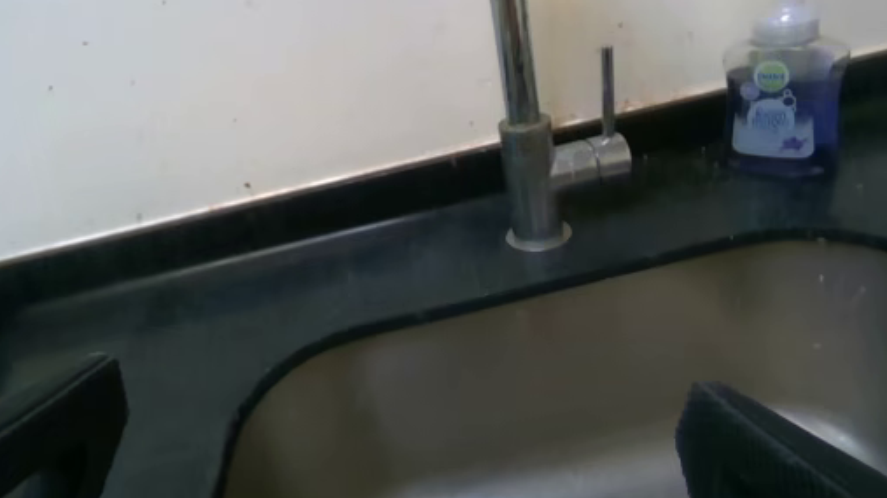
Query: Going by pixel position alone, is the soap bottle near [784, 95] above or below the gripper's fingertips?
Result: above
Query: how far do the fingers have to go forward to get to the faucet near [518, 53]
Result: 28.1 cm
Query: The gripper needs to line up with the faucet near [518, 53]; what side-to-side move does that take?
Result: right by 6.7 cm
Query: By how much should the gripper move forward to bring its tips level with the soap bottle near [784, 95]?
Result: 31.2 cm
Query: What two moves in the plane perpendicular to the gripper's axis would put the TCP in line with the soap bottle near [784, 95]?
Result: right by 25.9 cm, down by 5.0 cm
